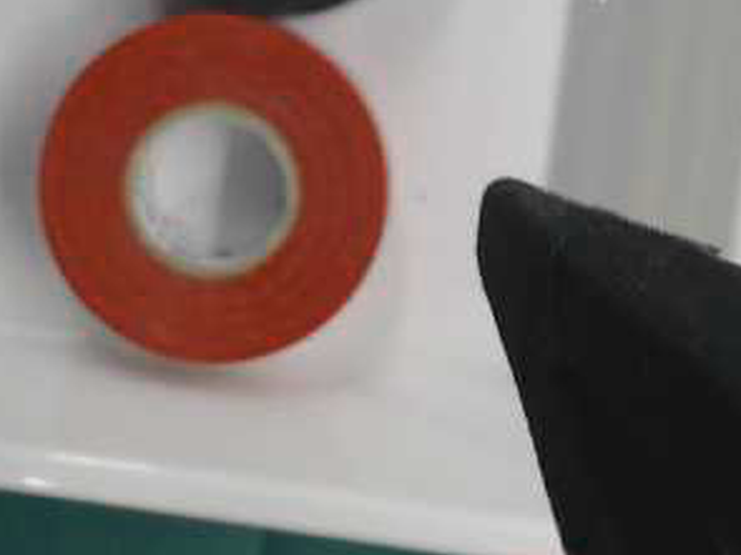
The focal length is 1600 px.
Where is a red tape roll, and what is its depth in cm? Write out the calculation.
Location: (244, 69)
Opposite edges: (213, 16), (213, 362)
Size in pixels = 362 − 16 = 346 px
Actual size ≈ 7.2 cm
Depth = focal length × actual size / size in pixels = 1600 × 7.2 / 346 = 33.3 cm
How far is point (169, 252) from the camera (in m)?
0.34
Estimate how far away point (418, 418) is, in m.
0.35
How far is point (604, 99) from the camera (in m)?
0.34
